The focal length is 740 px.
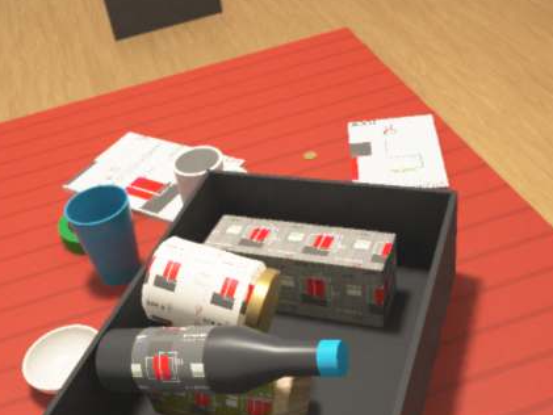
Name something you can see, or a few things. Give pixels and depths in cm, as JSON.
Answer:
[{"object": "bottle", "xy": [210, 360], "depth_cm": 62.0}, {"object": "jar", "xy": [209, 288], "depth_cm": 68.4}, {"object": "box", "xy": [318, 265], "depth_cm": 79.5}, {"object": "bowl", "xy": [55, 356], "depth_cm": 84.3}]

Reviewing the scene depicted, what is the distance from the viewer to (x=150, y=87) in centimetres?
137.0

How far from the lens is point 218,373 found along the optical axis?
0.618 metres

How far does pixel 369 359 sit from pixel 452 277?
0.146m

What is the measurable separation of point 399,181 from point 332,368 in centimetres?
44.3

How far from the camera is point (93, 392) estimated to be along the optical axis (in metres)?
0.698

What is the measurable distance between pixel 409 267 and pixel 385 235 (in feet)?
0.292

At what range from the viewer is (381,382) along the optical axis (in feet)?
2.495

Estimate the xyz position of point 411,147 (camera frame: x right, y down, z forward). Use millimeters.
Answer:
(189, -83, 1046)

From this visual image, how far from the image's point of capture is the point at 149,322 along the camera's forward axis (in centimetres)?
79.0

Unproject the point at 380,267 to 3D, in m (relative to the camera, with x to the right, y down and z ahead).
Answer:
(0.108, 0.063, 0.775)

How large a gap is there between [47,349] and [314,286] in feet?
1.050

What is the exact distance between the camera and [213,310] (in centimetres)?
68.2

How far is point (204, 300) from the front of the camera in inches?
26.90

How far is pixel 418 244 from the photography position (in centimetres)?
86.5
